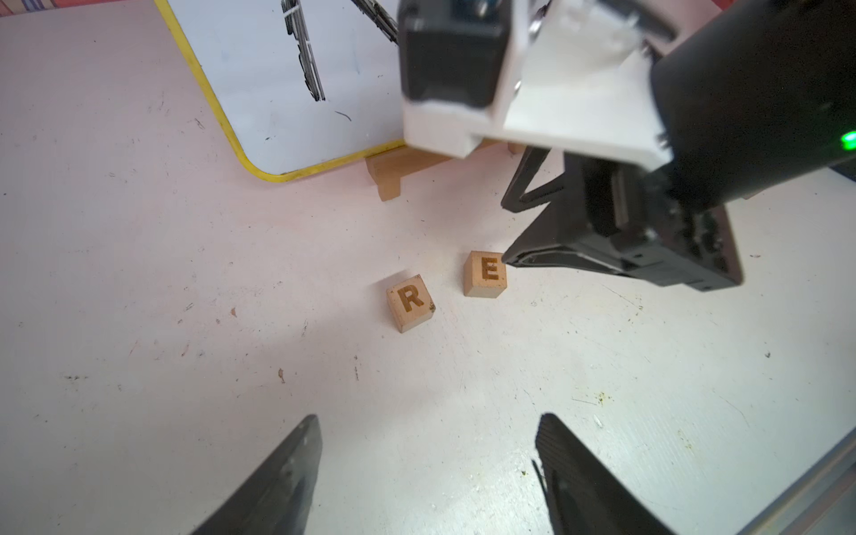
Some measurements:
The true width of the small light-wood cube near column 411, row 305 is 3 centimetres.
